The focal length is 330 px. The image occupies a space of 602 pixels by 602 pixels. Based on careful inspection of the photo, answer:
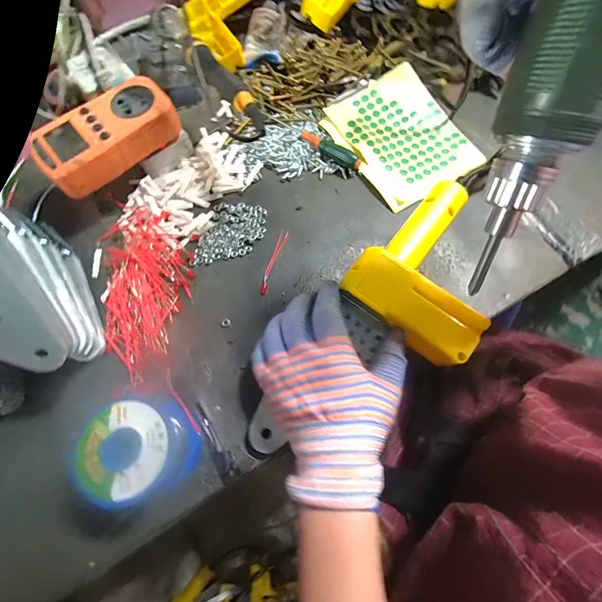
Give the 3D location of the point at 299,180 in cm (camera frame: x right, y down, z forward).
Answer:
(-0.1, -13.3, 36.5)

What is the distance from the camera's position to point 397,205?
0.346 m

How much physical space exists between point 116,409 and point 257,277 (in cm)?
16.1

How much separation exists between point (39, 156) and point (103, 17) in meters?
0.282

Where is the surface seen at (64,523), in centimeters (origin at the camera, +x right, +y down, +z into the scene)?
(-18.7, 17.6, 26.1)

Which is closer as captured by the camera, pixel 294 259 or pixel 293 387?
pixel 293 387

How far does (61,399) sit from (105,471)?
137mm

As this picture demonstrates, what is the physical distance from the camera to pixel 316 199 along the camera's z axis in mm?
360

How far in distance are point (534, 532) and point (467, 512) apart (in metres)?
0.056

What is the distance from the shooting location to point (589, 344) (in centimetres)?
106.0

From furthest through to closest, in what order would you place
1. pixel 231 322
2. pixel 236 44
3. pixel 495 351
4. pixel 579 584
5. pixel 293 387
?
pixel 236 44 → pixel 495 351 → pixel 231 322 → pixel 293 387 → pixel 579 584

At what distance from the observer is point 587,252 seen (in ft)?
1.108

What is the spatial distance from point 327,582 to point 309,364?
12.7 cm

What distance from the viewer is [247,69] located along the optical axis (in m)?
0.420

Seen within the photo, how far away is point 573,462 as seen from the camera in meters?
0.180

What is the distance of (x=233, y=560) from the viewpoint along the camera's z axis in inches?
34.71

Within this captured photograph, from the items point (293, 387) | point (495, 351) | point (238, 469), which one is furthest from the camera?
point (495, 351)

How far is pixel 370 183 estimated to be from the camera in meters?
0.357

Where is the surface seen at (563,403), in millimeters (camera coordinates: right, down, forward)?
(177, 69, 222)

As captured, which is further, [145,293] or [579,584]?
[145,293]

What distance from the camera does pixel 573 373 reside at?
237 mm

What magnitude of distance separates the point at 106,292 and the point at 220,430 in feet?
0.563
